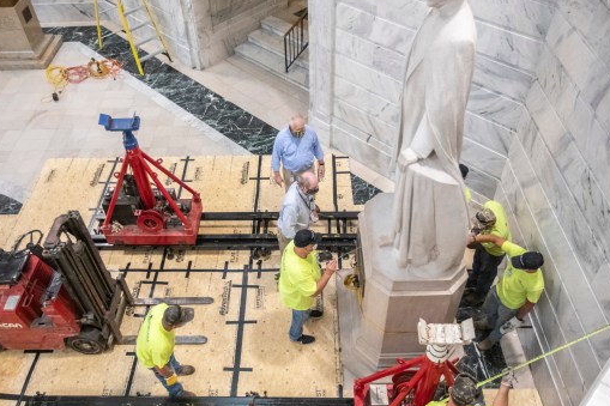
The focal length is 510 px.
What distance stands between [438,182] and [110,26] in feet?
34.0

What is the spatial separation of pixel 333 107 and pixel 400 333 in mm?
4121

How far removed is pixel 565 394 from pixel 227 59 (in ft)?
28.5

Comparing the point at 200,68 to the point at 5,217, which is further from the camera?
the point at 200,68

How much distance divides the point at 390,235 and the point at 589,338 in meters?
1.87

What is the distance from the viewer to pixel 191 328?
227 inches

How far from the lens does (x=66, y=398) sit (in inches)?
198

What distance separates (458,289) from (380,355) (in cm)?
110

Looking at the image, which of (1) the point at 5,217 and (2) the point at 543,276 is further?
(1) the point at 5,217

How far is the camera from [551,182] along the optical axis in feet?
16.5

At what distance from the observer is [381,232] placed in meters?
4.73

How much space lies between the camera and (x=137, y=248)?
6613 millimetres

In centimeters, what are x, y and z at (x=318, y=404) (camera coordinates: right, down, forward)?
(13, 193, 491)

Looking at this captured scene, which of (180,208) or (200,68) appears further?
(200,68)

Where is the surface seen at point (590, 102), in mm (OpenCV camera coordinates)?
(2449, -864, 4407)

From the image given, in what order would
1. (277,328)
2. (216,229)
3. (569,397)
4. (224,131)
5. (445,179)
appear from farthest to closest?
(224,131) > (216,229) > (277,328) > (569,397) > (445,179)

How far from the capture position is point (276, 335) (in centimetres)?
566

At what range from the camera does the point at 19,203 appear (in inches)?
307

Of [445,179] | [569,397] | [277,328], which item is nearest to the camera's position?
[445,179]

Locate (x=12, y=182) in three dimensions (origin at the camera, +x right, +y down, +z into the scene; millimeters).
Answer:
(-4656, -324, 8140)

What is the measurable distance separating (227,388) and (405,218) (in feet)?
8.56

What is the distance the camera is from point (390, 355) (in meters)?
5.12

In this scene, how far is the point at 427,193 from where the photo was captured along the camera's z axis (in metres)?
3.97
